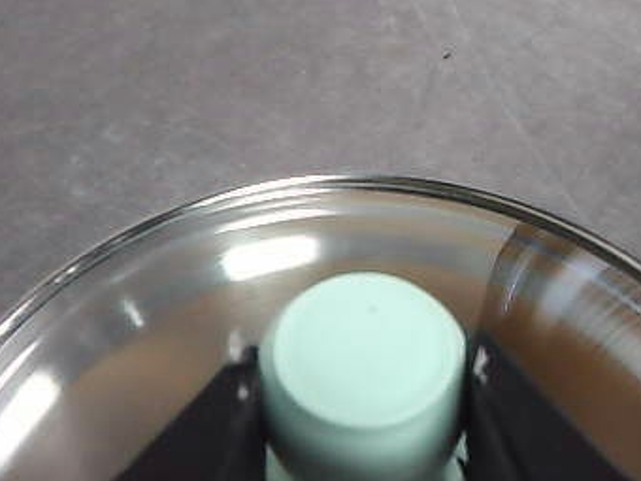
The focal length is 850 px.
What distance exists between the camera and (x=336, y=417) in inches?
4.47

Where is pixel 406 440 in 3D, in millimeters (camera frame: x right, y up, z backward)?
(11, -26, -114)

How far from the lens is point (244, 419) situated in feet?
0.351

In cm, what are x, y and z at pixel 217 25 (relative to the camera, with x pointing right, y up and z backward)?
(-6.4, 13.3, -52.3)

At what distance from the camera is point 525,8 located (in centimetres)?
52.8

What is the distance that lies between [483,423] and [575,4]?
0.479m

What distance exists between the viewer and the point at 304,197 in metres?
0.199

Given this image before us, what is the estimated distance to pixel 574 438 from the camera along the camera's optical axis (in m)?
0.092

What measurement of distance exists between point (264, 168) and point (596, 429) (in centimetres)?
28.1

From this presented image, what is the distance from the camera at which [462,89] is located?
472 millimetres

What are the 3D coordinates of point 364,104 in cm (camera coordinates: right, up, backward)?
(2.4, 7.5, -46.6)

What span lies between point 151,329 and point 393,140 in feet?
0.911

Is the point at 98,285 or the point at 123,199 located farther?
the point at 123,199

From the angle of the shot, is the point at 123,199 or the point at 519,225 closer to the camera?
the point at 519,225

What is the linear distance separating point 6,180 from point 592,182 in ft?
0.948

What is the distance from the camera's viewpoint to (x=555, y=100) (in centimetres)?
46.2

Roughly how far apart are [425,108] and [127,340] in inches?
12.12

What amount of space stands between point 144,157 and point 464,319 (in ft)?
0.933

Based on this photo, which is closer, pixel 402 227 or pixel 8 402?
pixel 8 402

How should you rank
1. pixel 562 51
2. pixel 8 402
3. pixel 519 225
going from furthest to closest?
1. pixel 562 51
2. pixel 519 225
3. pixel 8 402

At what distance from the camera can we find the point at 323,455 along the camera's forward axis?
115mm

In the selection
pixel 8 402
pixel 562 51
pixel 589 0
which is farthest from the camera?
pixel 589 0

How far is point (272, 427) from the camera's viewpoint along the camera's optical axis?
0.121 meters
